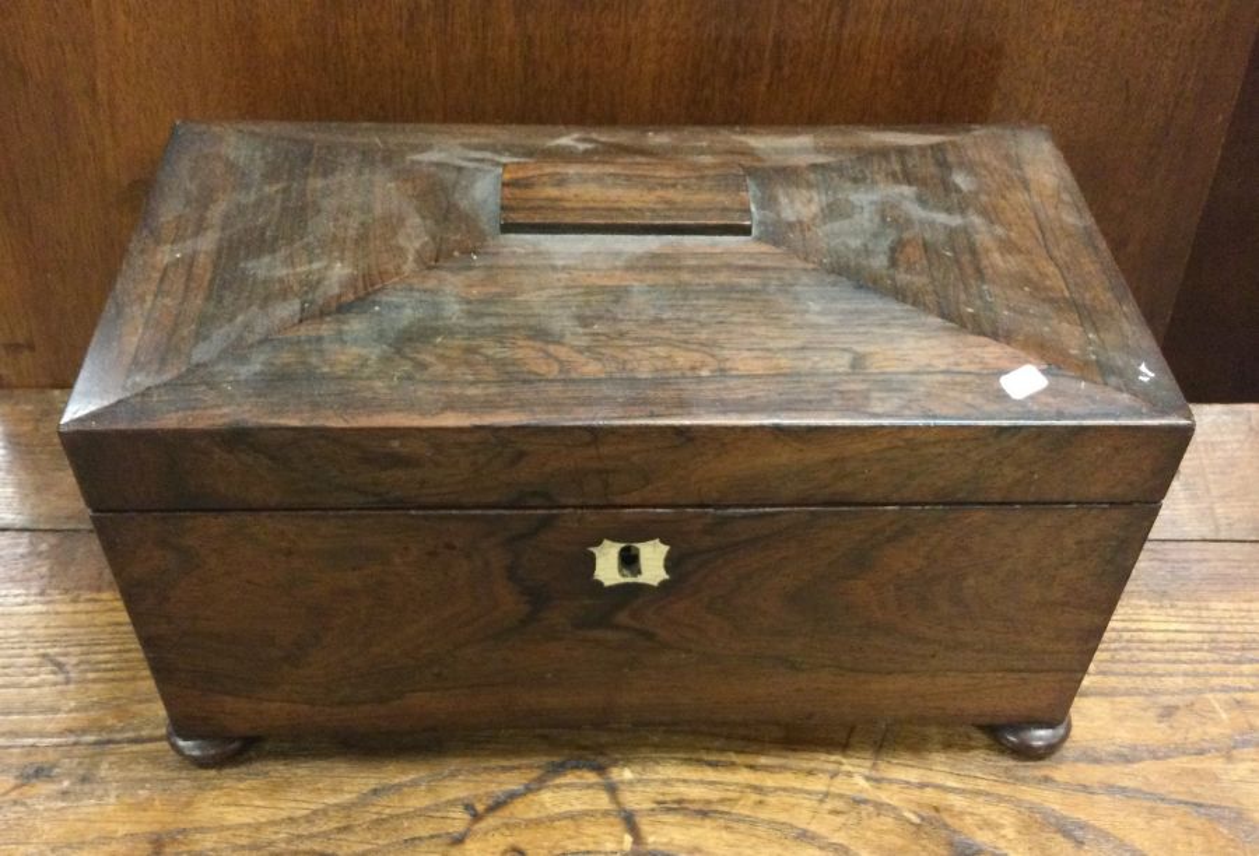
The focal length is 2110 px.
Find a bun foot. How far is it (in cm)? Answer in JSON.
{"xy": [1031, 737], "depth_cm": 65.2}
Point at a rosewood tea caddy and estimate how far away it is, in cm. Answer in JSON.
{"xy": [623, 434], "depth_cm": 56.3}
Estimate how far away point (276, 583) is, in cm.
59.6
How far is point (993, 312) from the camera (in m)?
0.598
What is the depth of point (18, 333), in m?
0.755
